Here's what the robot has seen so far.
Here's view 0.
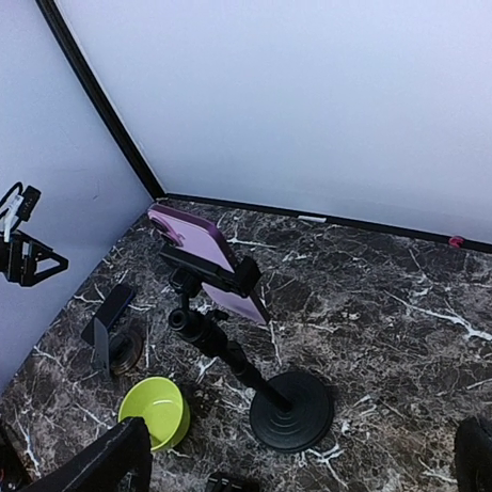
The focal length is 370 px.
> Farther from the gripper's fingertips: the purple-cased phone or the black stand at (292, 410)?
black stand
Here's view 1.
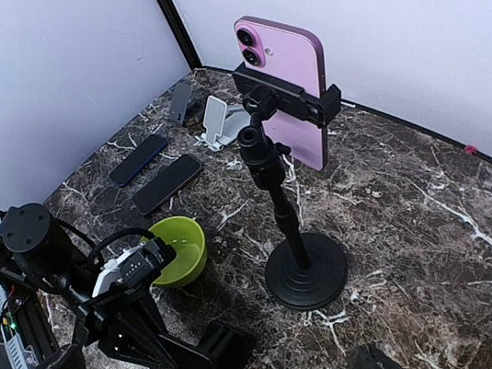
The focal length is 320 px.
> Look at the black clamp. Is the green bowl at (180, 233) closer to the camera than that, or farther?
farther
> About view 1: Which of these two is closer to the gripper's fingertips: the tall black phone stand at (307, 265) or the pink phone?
pink phone
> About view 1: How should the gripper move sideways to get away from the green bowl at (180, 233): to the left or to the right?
right
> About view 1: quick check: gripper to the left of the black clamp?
yes
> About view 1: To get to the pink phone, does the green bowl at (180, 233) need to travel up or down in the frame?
up
